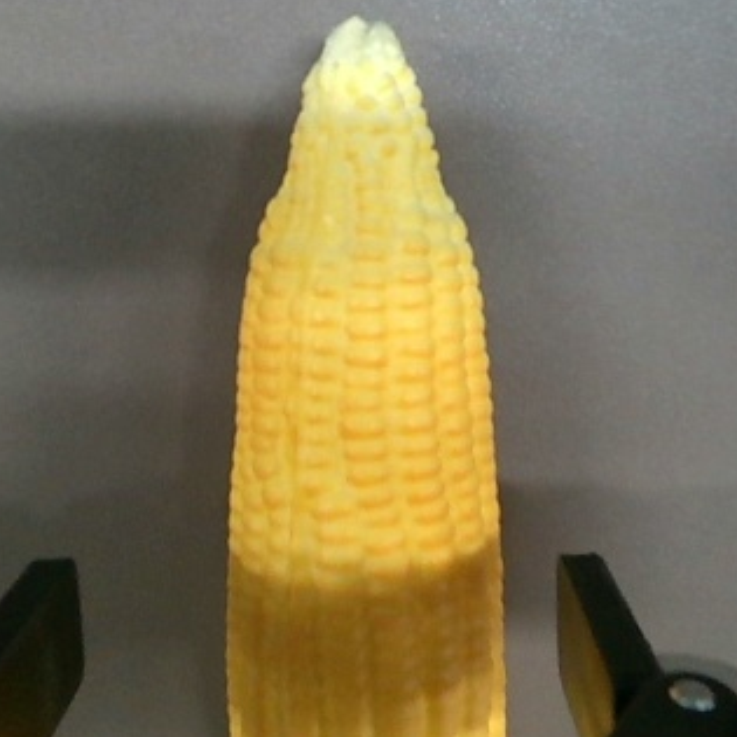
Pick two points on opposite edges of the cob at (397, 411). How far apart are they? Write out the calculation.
Physical size ~ 4.0 cm
Opposite edges: (237, 411), (492, 411)
Size in the image = 492 - 237 = 255 px
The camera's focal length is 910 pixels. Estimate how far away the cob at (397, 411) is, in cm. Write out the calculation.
Depth = focal length * physical size / size in the image = 910 * 4.0 / 255 = 14.3 cm
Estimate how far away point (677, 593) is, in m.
0.175
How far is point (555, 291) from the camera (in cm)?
16.3
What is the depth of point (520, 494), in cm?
17.0
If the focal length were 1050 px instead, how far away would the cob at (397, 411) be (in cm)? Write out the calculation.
Depth = focal length * physical size / size in the image = 1050 * 4.0 / 255 = 16.5 cm
